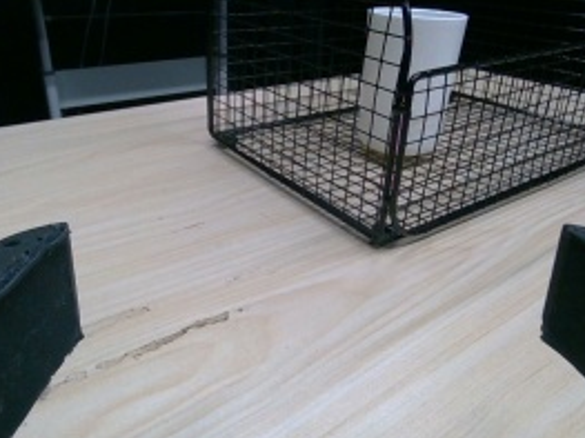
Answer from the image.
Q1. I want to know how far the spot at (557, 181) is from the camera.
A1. 38.1 centimeters

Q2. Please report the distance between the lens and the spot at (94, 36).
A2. 194.7 centimeters

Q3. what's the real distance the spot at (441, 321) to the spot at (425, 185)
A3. 12.3 centimeters

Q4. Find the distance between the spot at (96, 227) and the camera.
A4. 28.7 centimeters

